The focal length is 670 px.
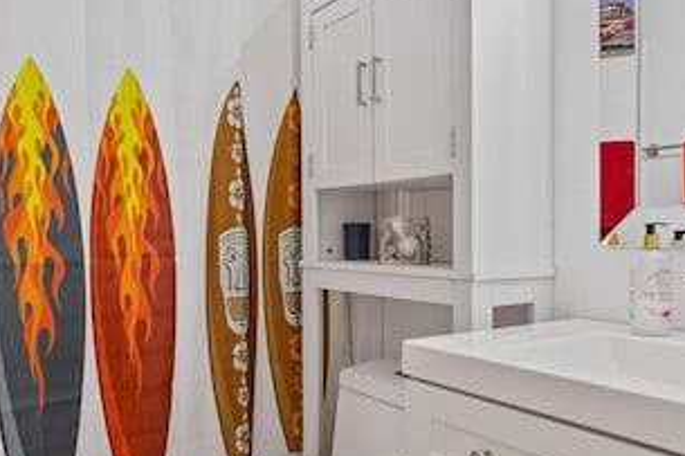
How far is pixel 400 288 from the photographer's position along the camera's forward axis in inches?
61.3

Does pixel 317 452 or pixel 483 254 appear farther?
pixel 317 452

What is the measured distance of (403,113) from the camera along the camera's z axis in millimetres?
1576

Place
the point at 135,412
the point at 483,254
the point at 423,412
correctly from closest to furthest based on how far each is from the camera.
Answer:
the point at 423,412 < the point at 483,254 < the point at 135,412

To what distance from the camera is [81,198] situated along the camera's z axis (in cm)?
168

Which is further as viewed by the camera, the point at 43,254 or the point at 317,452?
the point at 317,452

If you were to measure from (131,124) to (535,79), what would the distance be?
3.35 ft

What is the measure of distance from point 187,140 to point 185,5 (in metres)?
0.37

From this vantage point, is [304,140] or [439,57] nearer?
[439,57]

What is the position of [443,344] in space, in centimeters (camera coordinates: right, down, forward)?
(17, 20, 113)

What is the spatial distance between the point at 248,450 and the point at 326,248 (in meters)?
0.64

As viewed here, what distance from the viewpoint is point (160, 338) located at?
179 cm

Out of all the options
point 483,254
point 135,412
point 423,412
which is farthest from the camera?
point 135,412

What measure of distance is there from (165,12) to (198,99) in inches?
9.6

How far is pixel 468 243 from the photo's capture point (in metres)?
1.37

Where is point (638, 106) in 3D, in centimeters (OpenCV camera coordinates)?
(59, -24, 135)

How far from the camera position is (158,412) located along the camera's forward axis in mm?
1783

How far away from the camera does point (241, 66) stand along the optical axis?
6.38 feet

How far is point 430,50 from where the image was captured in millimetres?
1491

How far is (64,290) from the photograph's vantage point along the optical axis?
1.65m

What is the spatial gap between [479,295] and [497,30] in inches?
21.8

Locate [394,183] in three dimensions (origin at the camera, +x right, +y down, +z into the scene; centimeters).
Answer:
(13, -11, 165)

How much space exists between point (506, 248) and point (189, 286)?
89 cm
